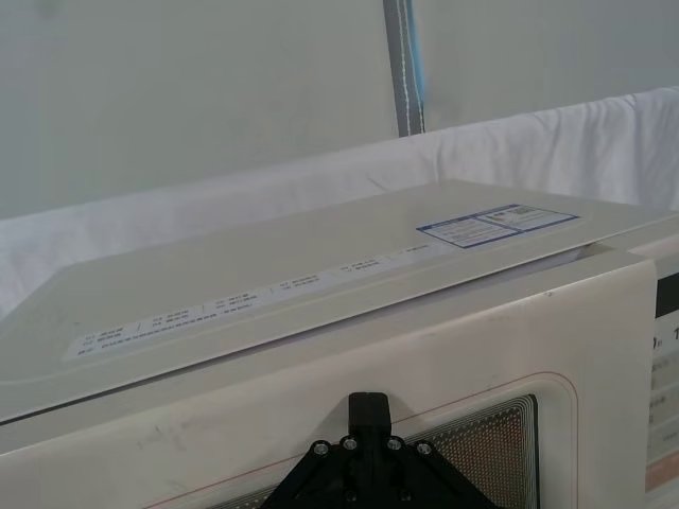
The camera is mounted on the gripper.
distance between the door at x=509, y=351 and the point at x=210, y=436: 136mm.
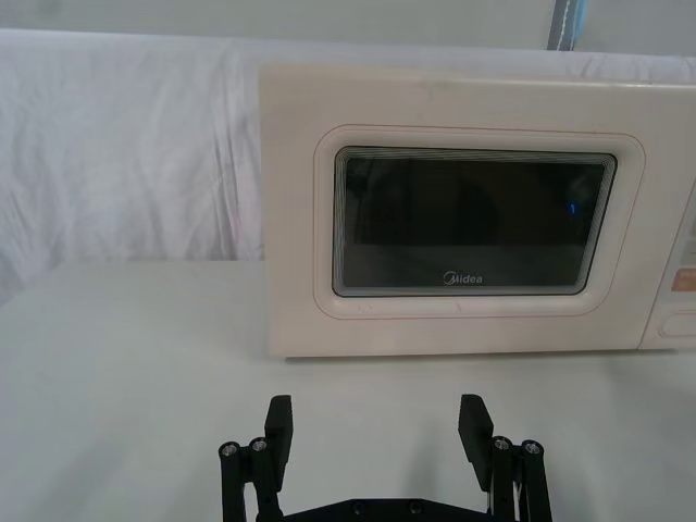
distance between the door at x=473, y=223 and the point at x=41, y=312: 476mm.
